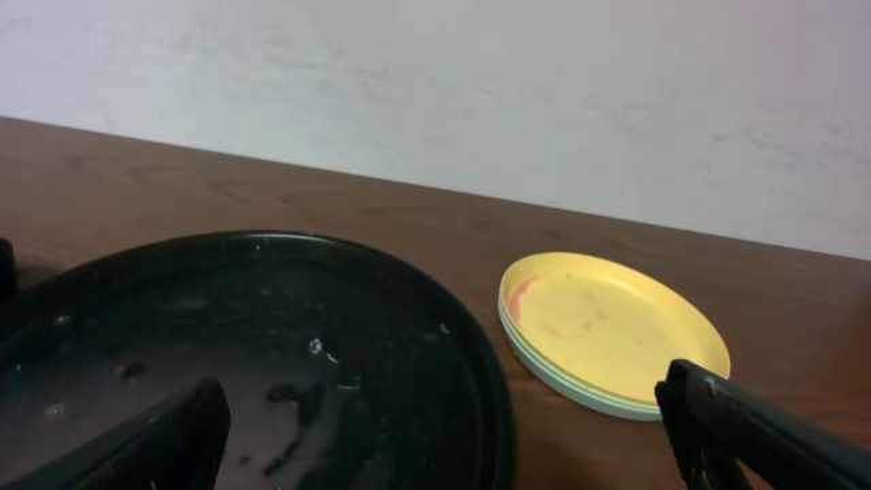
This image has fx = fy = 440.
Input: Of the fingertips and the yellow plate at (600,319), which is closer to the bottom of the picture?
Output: The fingertips are closer to the bottom edge than the yellow plate at (600,319).
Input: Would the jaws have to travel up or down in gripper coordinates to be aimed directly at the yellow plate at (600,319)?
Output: It's down in the gripper's frame.
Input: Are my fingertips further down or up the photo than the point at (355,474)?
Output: In the photo, the fingertips appear further up.
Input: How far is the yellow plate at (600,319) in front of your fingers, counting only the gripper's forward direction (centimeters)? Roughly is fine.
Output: Approx. 26 centimeters.
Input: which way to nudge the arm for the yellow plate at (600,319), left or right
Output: My answer: right.
